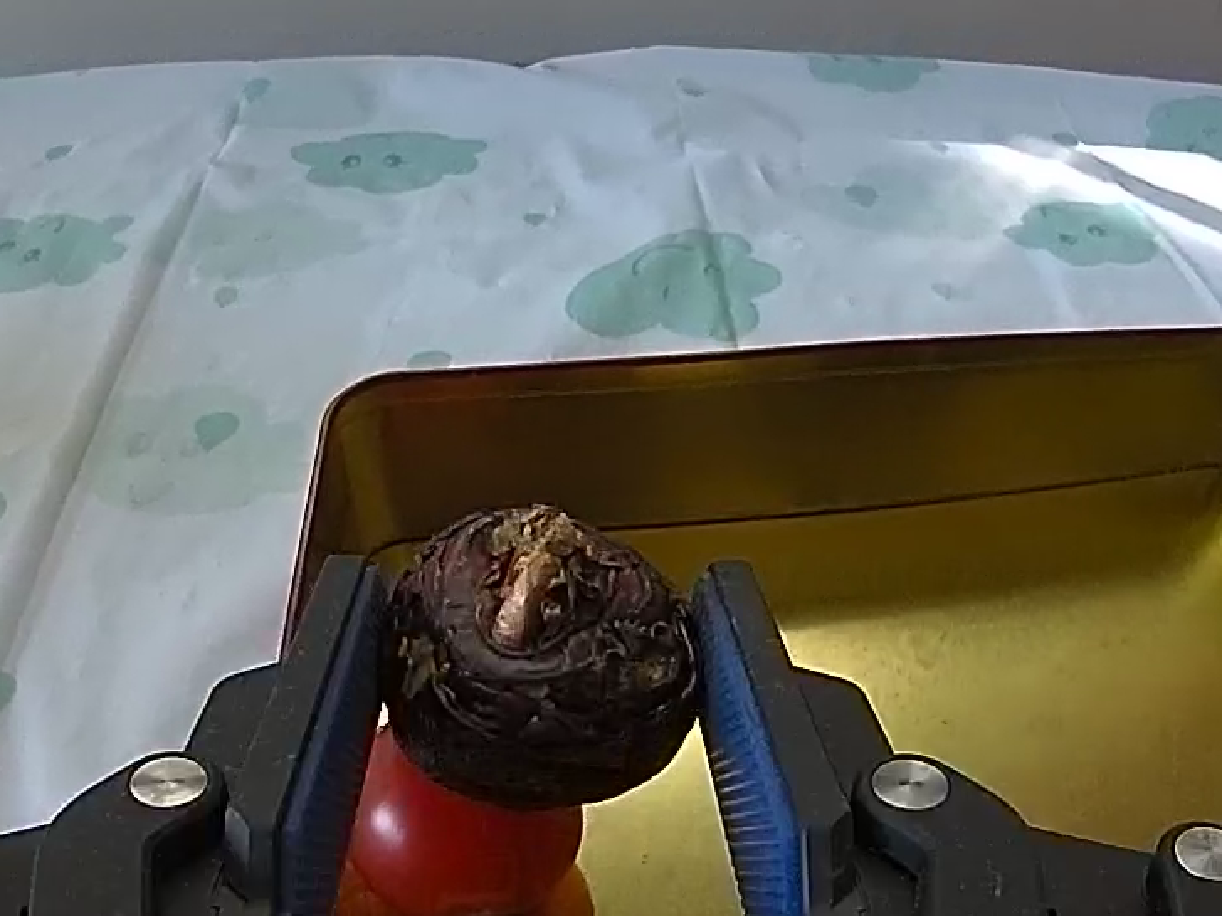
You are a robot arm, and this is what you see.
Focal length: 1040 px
Vertical direction in the photo, the dark wrinkled fruit located at (542, 652) to the red tomato located at (447, 858): down.
Left/right direction to push the gold tin tray located at (1120, 577) to the red tomato located at (447, 858): left.
With the gold tin tray located at (1120, 577) as reference, camera depth of the red tomato located at (447, 858): closer.
toward the gold tin tray located at (1120, 577), the camera-relative depth direction for the dark wrinkled fruit located at (542, 652): farther
